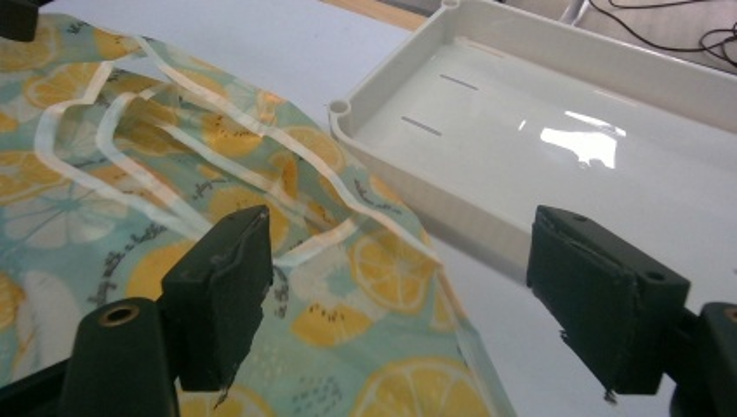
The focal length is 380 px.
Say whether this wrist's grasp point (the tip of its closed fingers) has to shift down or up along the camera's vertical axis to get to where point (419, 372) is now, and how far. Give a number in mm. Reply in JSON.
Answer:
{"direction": "down", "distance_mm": 50}

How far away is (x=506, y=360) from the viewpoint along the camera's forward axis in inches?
8.03

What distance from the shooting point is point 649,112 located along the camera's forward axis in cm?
30.1

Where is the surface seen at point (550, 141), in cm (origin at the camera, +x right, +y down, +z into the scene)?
(13.8, -5.0, 28.6)

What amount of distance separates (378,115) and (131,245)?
20.6 cm

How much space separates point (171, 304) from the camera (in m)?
0.064

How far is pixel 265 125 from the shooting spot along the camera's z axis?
234 millimetres

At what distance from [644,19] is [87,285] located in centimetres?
199.2

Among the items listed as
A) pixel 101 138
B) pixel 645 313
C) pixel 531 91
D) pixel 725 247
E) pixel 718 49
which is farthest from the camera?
pixel 718 49

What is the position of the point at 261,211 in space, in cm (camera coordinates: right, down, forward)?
(-2.5, 0.1, 9.1)

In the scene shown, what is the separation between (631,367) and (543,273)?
27 mm

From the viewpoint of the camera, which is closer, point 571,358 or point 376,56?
point 571,358

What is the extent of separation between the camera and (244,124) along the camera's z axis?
237mm

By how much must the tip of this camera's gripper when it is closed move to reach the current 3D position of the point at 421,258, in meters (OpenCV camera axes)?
(0.014, 0.015, 0.047)

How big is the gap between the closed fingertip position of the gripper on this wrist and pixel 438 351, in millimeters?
51

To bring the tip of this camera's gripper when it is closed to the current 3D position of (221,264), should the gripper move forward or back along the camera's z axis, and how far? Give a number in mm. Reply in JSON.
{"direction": "back", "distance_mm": 43}

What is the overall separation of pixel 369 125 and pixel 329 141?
8.3 centimetres

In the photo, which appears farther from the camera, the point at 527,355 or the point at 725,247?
the point at 725,247

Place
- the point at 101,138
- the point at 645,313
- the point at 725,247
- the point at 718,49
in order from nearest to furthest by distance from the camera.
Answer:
the point at 645,313, the point at 101,138, the point at 725,247, the point at 718,49

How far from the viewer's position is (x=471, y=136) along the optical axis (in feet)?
0.950

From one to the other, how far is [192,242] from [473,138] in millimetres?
215

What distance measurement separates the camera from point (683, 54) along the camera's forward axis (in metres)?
1.385

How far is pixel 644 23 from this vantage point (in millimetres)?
1492

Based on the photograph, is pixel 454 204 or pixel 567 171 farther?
pixel 567 171

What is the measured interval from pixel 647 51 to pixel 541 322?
22.6cm

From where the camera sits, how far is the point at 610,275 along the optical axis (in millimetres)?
70

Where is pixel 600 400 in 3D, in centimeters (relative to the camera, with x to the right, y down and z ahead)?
(12.0, 9.9, 19.3)
